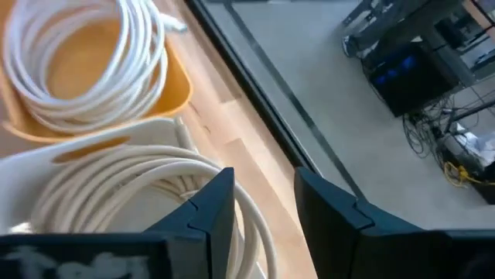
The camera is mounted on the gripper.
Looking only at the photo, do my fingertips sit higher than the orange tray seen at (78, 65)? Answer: no
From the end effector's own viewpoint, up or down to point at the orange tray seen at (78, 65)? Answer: up
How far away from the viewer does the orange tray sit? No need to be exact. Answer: 11 inches
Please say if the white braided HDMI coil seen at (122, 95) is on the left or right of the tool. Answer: left
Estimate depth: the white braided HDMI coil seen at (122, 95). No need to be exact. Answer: 8 inches
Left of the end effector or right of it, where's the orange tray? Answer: left
